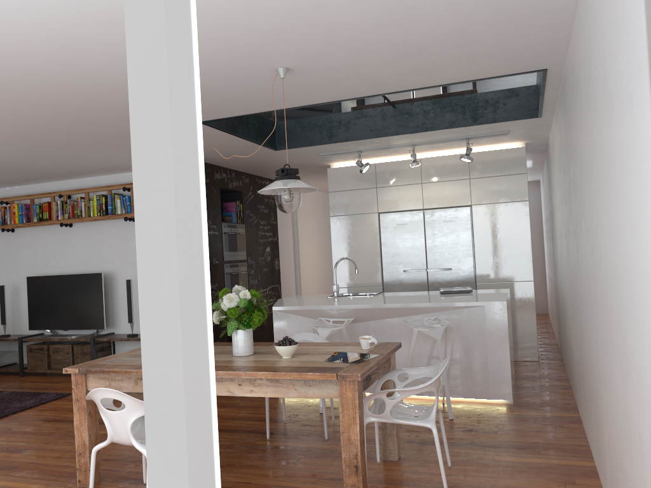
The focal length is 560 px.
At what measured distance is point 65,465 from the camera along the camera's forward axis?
385 centimetres

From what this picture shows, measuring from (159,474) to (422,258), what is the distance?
19.7ft

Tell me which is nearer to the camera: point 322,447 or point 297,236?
point 322,447

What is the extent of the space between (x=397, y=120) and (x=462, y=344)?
231 centimetres

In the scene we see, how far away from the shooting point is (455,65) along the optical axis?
3615 mm

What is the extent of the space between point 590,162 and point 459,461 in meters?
1.99

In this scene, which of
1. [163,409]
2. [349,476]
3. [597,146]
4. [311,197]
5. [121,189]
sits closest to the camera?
[163,409]

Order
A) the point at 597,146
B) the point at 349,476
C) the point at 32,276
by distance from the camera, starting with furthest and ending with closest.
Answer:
the point at 32,276 > the point at 349,476 > the point at 597,146

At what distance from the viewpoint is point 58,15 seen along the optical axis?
8.51 feet

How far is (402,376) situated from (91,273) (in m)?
4.20

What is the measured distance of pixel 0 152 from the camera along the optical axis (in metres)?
5.46

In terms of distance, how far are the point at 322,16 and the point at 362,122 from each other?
3.06 metres

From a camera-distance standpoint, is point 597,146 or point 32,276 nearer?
point 597,146

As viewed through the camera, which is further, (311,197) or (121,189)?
(311,197)

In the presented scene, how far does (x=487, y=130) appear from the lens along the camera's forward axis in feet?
18.8

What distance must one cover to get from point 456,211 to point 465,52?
346cm

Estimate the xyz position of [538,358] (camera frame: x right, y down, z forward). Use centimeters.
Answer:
(240, 130, 637)

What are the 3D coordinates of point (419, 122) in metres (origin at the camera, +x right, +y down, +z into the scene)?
(0.94, -1.20, 5.59)

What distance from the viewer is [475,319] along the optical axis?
187 inches

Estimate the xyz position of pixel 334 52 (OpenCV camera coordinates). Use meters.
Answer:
(0.05, -1.11, 3.27)

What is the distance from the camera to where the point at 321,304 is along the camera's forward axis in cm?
531

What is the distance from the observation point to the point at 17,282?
25.2ft

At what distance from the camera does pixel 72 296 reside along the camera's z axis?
23.4 feet
